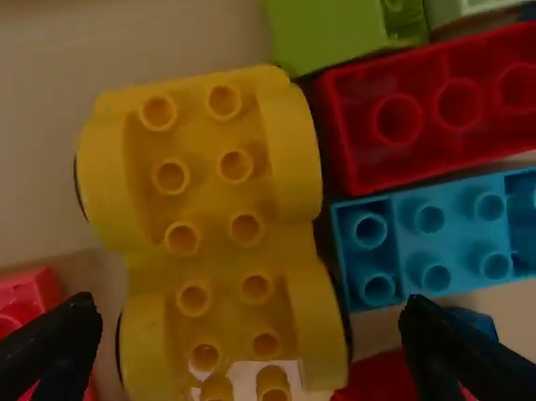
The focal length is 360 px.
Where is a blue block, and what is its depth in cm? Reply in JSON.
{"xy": [456, 237], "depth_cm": 10.0}
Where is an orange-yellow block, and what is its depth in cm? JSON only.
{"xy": [200, 169], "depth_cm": 9.1}
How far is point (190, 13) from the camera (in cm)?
10.8
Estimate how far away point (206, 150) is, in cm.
9.1
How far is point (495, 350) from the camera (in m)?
0.064
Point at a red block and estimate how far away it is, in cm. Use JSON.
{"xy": [404, 118], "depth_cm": 9.4}
